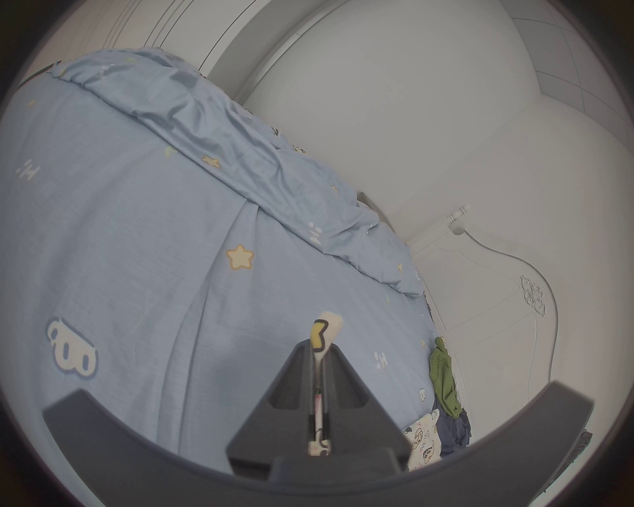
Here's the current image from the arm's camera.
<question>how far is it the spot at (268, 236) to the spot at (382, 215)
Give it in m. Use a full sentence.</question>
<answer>Between the spot at (268, 236) and the spot at (382, 215), the distance is 1.442 m.</answer>
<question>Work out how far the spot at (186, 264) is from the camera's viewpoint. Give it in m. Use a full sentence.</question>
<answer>From the lens, the spot at (186, 264) is about 0.146 m away.</answer>
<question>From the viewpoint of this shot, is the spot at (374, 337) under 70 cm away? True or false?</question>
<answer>True.</answer>
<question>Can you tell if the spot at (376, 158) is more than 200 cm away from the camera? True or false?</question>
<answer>False.</answer>
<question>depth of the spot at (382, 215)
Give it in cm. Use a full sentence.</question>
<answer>Looking through the camera, the spot at (382, 215) is about 149.0 cm away.</answer>
